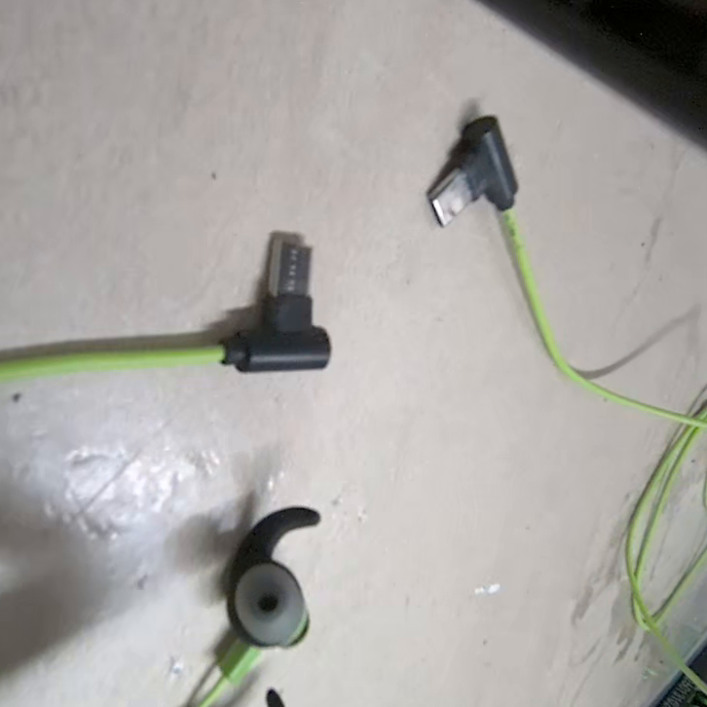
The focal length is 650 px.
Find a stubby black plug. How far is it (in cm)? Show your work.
Position in the image: (288, 344)
Edge pixels: (272, 241), (277, 370)
Size in the image = √((277 - 272)² + (370 - 241)²) = 129 px
Real size ≈ 2.0 cm
Distance = focal length × real size / size in the image = 650 × 2.0 / 129 = 10.1 cm
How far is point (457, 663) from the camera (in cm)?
18.8
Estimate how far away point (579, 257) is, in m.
0.18
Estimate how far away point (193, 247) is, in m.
0.10
